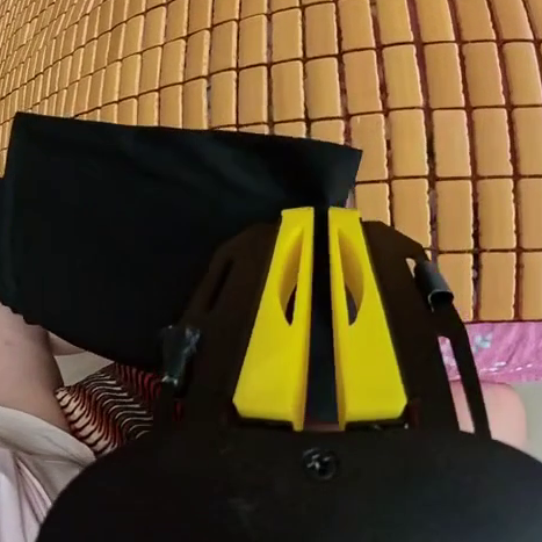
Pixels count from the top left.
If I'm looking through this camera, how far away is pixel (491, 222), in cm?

16.0 centimeters

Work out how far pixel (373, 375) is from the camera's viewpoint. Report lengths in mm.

67 millimeters

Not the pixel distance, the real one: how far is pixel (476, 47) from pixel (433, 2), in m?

0.042 meters

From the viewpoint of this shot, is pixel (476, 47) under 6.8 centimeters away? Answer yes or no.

no

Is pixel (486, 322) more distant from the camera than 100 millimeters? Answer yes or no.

yes

